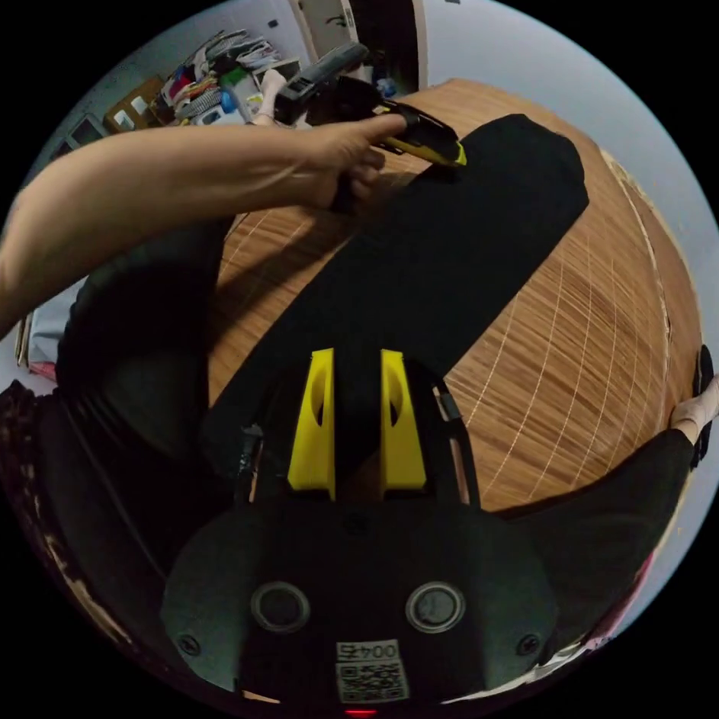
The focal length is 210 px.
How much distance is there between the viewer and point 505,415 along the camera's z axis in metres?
0.194

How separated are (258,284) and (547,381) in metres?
0.385

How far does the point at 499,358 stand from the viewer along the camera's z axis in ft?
0.676

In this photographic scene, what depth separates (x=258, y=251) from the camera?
0.273m

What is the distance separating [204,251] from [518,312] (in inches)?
17.30

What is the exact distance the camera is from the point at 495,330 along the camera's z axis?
0.694 ft

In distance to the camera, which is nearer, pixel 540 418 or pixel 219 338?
pixel 540 418

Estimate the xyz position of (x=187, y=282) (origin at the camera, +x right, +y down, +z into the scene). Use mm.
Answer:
(-236, -106, 227)

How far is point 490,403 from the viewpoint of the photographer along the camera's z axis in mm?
199

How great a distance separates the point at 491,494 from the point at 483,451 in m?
0.055

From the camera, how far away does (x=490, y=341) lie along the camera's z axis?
210 mm

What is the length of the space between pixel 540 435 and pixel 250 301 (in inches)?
15.63

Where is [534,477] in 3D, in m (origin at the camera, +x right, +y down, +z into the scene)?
(0.205, 0.137, 0.176)

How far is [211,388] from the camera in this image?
0.251 meters

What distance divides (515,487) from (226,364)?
386 millimetres

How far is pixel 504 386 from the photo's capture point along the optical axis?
0.656 ft

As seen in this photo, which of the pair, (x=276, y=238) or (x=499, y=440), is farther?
(x=276, y=238)

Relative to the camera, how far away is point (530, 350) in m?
0.202

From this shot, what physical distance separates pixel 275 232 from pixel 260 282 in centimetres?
8.8

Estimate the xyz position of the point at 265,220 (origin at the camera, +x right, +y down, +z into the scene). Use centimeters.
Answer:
(-15.1, -22.2, 28.5)
